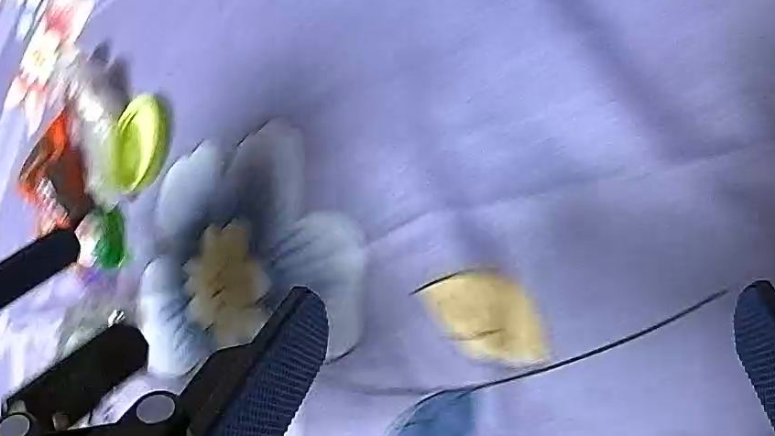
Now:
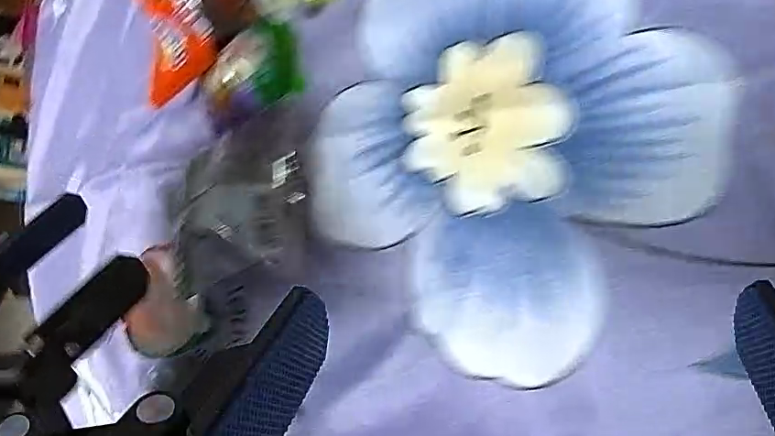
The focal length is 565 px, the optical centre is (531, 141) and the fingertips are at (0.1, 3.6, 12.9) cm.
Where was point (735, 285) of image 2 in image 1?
[376, 406]
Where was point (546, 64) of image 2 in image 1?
[255, 241]
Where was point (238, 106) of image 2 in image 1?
[90, 271]
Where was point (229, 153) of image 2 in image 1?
[86, 306]
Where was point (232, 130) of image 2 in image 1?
[87, 289]
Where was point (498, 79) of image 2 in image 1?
[232, 252]
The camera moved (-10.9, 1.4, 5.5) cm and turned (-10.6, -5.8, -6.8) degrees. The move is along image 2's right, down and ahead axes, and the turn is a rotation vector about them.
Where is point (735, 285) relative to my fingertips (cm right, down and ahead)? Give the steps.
In image 1: (376, 406)
Lens distortion: too large to triangulate
Depth by eye ≈ 15.6 cm
Right of the camera ≈ 6.0 cm
Down from the camera ≈ 4.3 cm
Offset = (right, down, depth) - fingertips = (6.0, 4.3, 15.6) - (0.1, 3.6, 12.9) = (5.9, 0.7, 2.7) cm
Would closing now pinch that exact spot? no
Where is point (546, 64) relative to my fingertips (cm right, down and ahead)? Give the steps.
In image 1: (255, 241)
Lens distortion: too large to triangulate
Depth by eye ≈ 19.1 cm
Right of the camera = (x - centre x) * depth / focal length = (546 - 531) * 19.1 / 565 = 0.5 cm
Down from the camera = (y - centre y) * depth / focal length = (64 - 141) * 19.1 / 565 = -2.6 cm
Offset = (right, down, depth) - fingertips = (0.5, -2.6, 19.1) - (0.1, 3.6, 12.9) = (0.4, -6.2, 6.2) cm
Would closing now pinch that exact spot? no
